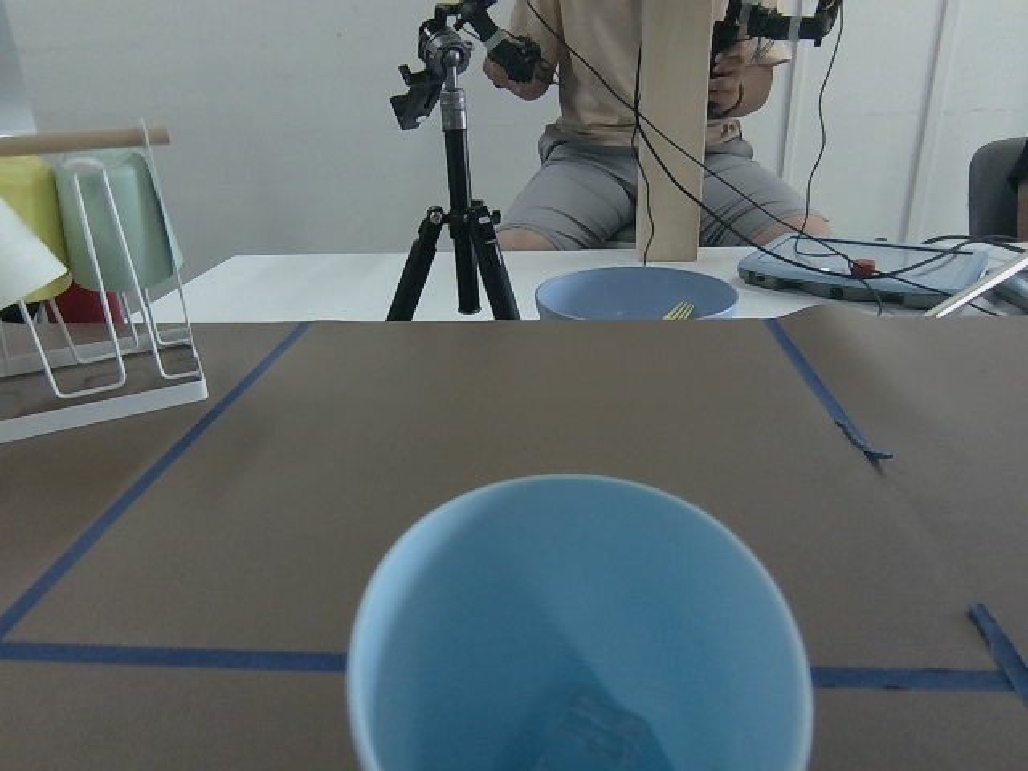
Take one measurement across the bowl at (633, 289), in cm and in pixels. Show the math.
Actual size ≈ 19.5 cm
Opposite edges: (537, 292), (736, 292)
Size in the image = 736 - 537 = 199 px
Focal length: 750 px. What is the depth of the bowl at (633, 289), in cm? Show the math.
Depth = focal length · actual size / size in the image = 750 · 19.5 / 199 = 73.5 cm
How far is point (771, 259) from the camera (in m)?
1.07
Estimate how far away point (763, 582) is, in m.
0.17
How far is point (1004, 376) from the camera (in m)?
0.51
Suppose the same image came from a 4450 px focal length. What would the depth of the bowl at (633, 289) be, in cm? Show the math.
Depth = focal length · actual size / size in the image = 4450 · 19.5 / 199 = 436.1 cm
